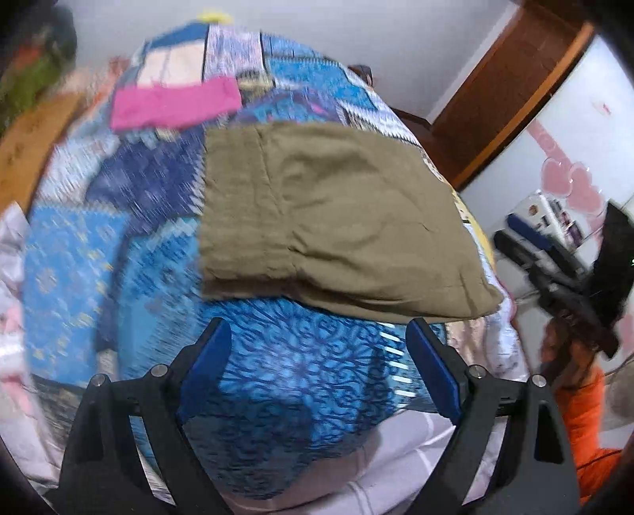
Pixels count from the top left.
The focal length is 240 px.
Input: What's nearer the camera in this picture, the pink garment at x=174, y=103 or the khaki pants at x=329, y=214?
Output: The khaki pants.
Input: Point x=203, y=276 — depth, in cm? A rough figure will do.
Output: ~14 centimetres.
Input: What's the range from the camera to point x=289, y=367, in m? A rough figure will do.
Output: ~0.13 metres.
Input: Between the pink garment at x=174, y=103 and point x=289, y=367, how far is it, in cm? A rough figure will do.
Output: ~49 centimetres.
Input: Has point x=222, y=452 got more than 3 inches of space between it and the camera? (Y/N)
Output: Y.
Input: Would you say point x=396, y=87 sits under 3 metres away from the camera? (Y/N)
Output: Y.
